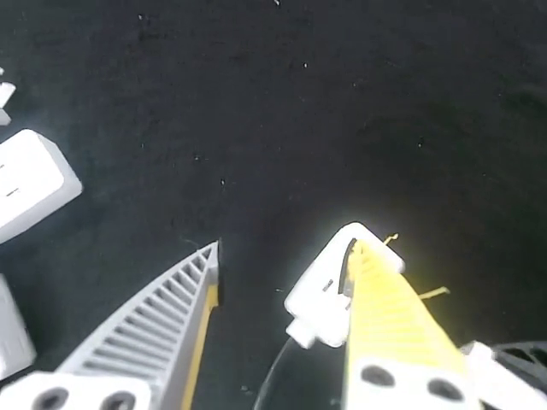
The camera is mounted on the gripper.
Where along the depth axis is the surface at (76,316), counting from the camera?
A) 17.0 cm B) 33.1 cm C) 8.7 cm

A

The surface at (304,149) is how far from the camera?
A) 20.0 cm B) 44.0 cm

A

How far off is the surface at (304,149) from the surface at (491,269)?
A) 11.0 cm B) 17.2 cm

A

